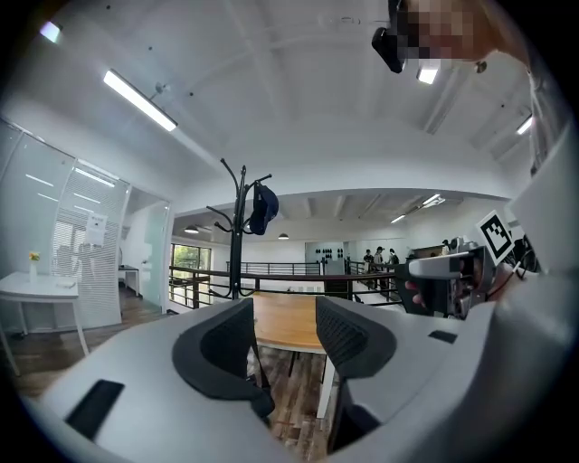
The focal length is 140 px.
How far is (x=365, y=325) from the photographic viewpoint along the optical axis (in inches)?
2.30

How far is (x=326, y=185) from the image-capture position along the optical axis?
185.2 centimetres

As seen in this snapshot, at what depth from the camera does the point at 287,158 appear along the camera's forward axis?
2.134 m

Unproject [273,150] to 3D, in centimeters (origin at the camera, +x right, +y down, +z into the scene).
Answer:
(-24.3, -146.7, 225.1)

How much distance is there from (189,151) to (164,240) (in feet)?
6.123

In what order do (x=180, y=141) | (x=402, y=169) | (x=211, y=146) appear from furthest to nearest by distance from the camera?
(x=211, y=146) > (x=180, y=141) > (x=402, y=169)

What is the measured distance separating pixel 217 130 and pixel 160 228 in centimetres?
225.2

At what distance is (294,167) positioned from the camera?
6.748ft

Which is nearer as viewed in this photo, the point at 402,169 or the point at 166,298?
the point at 402,169

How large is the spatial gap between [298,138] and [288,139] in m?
0.204

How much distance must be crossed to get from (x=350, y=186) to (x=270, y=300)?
5.952ft

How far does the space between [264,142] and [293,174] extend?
1064 mm

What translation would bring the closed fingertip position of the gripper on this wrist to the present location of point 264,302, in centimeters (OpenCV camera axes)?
(-25.3, 72.5, 127.0)

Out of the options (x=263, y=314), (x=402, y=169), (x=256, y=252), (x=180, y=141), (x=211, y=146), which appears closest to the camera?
(x=263, y=314)

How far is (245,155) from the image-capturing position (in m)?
2.384

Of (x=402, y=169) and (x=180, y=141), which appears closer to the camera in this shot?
(x=402, y=169)

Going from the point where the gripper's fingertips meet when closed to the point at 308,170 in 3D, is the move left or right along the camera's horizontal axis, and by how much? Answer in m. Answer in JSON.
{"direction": "right", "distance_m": 0.328}

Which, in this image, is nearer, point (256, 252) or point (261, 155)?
point (261, 155)

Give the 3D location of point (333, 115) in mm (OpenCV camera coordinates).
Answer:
(853, -2148, 1995)

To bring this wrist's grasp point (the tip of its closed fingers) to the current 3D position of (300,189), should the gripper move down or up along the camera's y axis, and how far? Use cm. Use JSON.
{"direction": "up", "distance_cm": 66.5}

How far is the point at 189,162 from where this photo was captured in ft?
7.994

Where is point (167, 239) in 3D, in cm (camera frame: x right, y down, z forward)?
(-235.9, 15.5, 219.2)

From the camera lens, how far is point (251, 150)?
2.381m

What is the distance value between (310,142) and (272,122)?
87.0 centimetres

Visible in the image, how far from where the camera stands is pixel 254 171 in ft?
7.314

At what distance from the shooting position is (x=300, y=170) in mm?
2018

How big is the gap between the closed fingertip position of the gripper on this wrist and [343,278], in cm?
175.9
